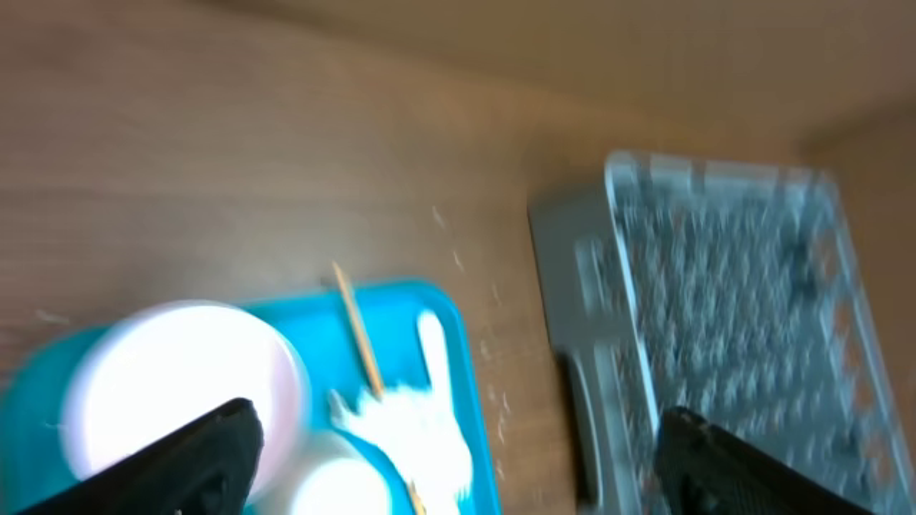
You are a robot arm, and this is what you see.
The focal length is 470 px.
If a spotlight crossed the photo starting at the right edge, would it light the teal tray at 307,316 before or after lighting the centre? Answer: After.
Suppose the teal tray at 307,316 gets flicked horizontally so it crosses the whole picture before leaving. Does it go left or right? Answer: Right.
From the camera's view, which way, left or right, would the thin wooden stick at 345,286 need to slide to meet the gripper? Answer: Right.
